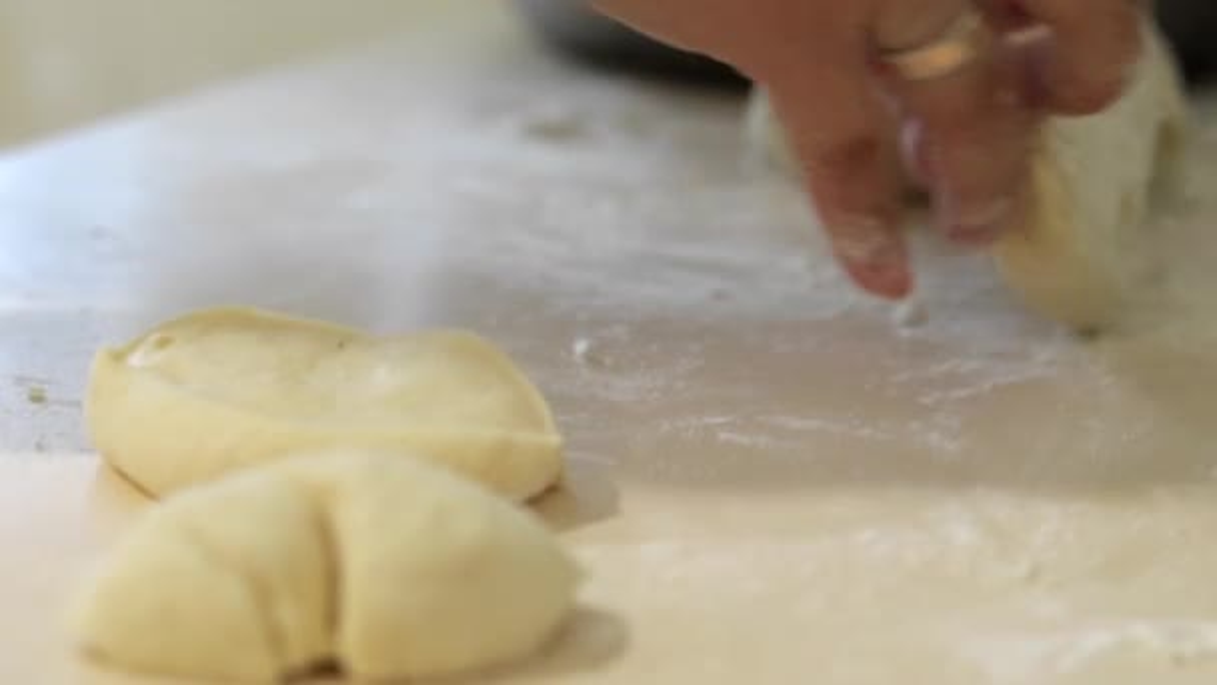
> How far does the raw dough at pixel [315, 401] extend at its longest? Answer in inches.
About 3.3 inches.
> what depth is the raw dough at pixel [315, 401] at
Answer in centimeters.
Approximately 41.3 centimeters.
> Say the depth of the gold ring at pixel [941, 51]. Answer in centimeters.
I'd estimate 45.0 centimeters.
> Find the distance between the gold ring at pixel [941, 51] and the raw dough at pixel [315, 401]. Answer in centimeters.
Roughly 14.1 centimeters.
